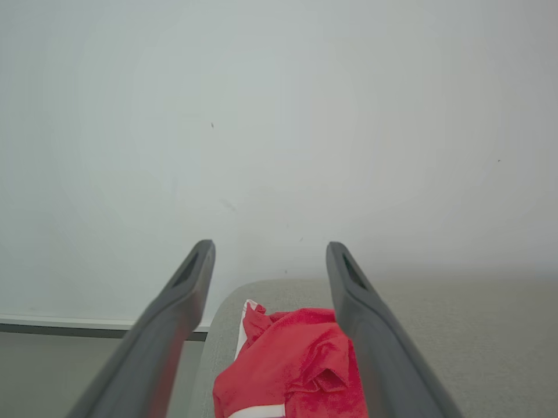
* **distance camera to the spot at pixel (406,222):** 49.2 cm.
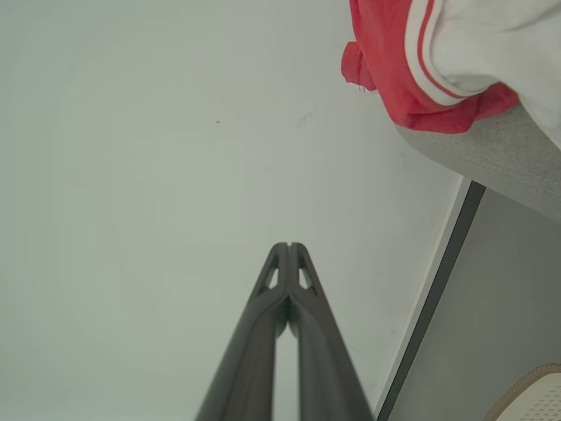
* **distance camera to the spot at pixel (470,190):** 61.0 cm.
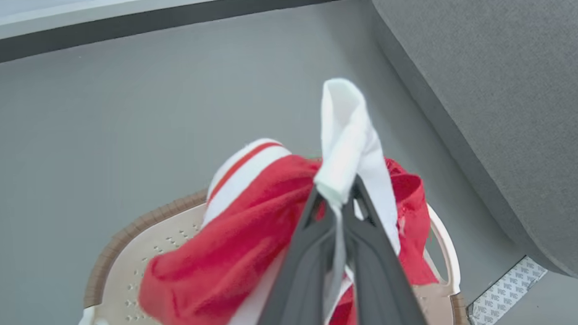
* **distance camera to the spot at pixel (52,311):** 35.5 cm.
